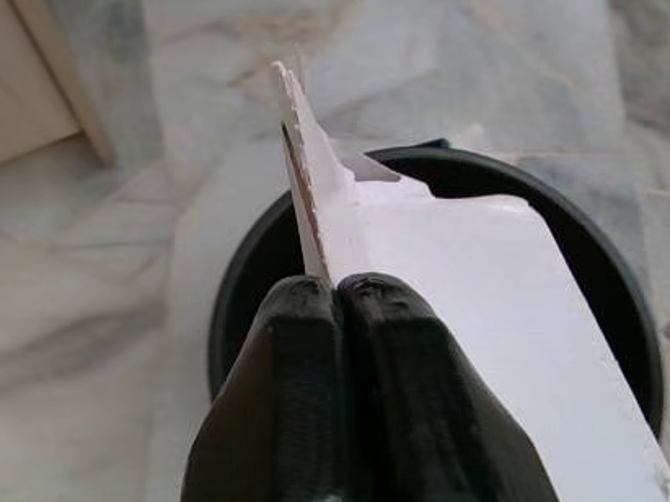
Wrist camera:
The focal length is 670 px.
distance camera pixel column 382, row 396
Answer in a sentence.
The range from the camera to pixel column 382, row 396 is 66 mm.
what's the real distance pixel column 333, row 352 to pixel column 413, row 315
Answer in a sentence.
Measured point to point, pixel column 333, row 352 and pixel column 413, row 315 are 12 mm apart.
Pixel column 413, row 315 — depth? Answer in a sentence.
Pixel column 413, row 315 appears at a camera distance of 75 mm.
Estimate the distance from the camera to pixel column 333, row 352. Answer in a sentence.
In camera coordinates, pixel column 333, row 352 has a depth of 67 mm.
am i right that pixel column 550, row 83 is further from camera than pixel column 491, row 414
Reply YES or NO.
YES
Looking at this photo, what's the depth of pixel column 370, row 105? Answer in a sentence.
The camera is separated from pixel column 370, row 105 by 797 mm.
Estimate how far from the lens pixel column 105, row 92 is. Answer in a sentence.
In this image, the depth of pixel column 105, row 92 is roughly 765 mm.
Pixel column 550, row 83 and pixel column 370, row 105: distance? Answer in a sentence.
The segment joining pixel column 550, row 83 and pixel column 370, row 105 has a length of 224 mm.
